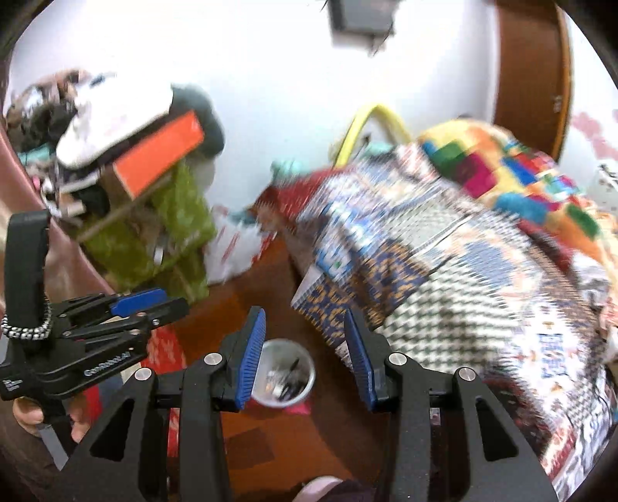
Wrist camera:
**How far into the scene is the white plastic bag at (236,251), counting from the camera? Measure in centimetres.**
98.5 cm.

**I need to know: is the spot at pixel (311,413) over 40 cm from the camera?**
Yep.

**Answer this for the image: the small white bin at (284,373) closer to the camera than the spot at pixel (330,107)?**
Yep.

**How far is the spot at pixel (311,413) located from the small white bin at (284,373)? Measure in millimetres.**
161 mm.

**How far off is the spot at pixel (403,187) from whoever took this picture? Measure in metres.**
0.551 m.

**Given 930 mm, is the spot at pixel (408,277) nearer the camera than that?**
Yep.

